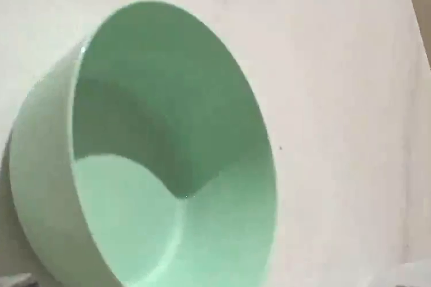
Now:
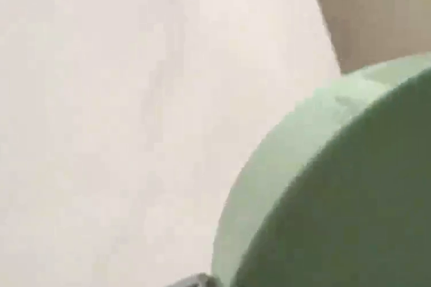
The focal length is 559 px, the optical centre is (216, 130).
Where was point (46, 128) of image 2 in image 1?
out of view
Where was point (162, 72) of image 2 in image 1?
out of view
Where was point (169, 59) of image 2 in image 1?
out of view
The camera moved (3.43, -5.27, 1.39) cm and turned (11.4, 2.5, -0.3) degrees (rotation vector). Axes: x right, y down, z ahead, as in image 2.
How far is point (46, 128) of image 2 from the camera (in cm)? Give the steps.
Same point in image 1: out of view, so can't triangulate
Estimated depth ≈ 29.1 cm
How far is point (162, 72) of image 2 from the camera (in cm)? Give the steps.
Same point in image 1: out of view, so can't triangulate
Estimated depth ≈ 41.4 cm
